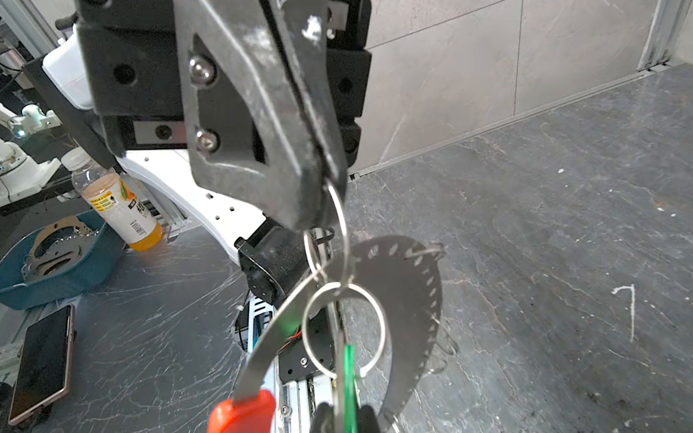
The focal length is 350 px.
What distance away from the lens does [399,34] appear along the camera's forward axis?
0.61m

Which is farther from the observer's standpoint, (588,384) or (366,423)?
(588,384)

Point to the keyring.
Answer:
[381, 318]

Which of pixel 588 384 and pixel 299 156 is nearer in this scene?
pixel 299 156

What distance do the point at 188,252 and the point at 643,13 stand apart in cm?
94.8

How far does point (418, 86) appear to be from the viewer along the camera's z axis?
67.1 centimetres

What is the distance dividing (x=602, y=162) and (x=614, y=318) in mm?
257

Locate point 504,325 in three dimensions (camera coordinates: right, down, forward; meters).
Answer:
(0.182, 0.118, 0.404)

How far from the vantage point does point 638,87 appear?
629mm

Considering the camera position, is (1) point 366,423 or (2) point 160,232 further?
(2) point 160,232

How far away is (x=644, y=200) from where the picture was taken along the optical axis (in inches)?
18.32

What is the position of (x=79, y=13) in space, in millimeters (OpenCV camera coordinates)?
(-77, -55, 102)

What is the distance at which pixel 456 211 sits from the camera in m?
0.54

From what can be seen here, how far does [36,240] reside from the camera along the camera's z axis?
0.71 metres

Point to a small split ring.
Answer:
(345, 227)

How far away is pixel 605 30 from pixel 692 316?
54.8 centimetres

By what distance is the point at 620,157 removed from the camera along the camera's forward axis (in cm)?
52.7

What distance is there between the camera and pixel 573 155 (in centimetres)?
55.9

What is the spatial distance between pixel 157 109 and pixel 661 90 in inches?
31.35
